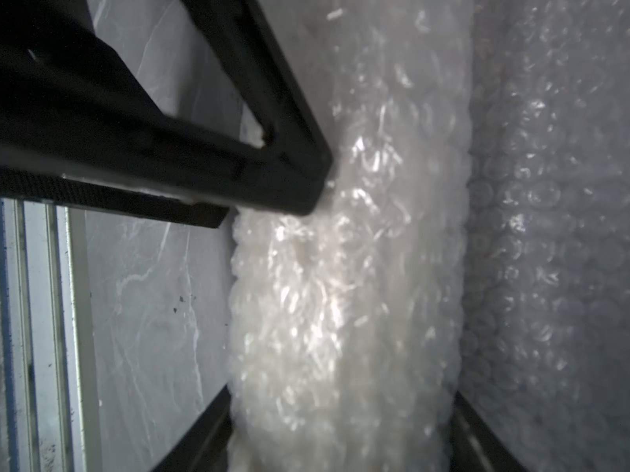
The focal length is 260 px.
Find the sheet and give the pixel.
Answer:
(577, 245)

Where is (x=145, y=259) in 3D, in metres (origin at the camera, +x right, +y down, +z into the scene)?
(-0.100, 0.013, 0.162)

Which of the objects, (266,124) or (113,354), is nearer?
(266,124)

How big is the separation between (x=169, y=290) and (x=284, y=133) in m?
0.13

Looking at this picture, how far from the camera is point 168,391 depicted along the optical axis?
0.16 metres

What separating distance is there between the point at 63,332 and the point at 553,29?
28.5cm

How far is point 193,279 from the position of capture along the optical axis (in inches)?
5.98

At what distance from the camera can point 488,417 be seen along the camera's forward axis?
3.84 inches

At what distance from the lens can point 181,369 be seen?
0.15m

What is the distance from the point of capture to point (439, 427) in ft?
0.22

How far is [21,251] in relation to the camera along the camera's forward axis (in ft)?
0.63

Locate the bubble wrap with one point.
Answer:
(340, 306)

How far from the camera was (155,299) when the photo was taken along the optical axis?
0.525 feet

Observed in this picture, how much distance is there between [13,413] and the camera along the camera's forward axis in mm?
191

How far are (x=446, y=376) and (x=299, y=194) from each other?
5.9cm

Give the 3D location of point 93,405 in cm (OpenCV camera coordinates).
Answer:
(-13.8, 9.8, 17.5)

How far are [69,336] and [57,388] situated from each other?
3.2 centimetres

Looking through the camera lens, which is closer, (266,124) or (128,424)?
(266,124)

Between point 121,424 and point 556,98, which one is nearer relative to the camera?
point 556,98
